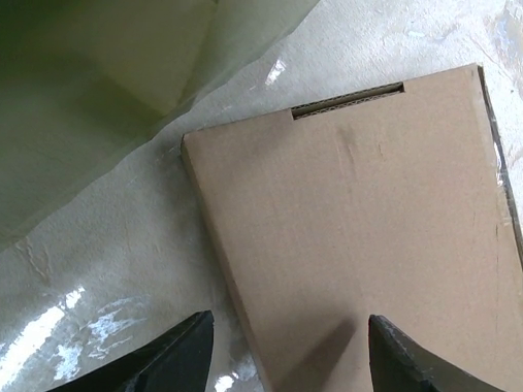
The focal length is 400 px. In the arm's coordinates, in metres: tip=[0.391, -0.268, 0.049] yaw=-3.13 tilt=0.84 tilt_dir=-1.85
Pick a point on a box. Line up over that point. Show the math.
Box: at (358, 204)
Spot straight below the gripper: (286, 313)
Offset right in the picture ≈ 0.029 m
Offset up in the picture ≈ 0.042 m
Picture right, in the arm's axes = (cos(yaw), sin(yaw)) = (cos(-3.13), sin(-3.13)) = (-1.000, -0.012)
Picture up, in the arm's axes = (-sin(yaw), cos(yaw)) = (0.012, -1.000)
Move = offset right × picture right + offset up × picture up = 0.029 × (-1.000, -0.012) + 0.042 × (0.012, -1.000) = (-0.028, -0.042) m
Target = tip + move = (0.391, -0.268) + (-0.028, -0.042) = (0.363, -0.310) m
Distance to move = √((-0.028)² + (-0.042)²) = 0.050 m
Lined up to begin with (within 0.02 m)? 0.050 ≥ 0.02, so no
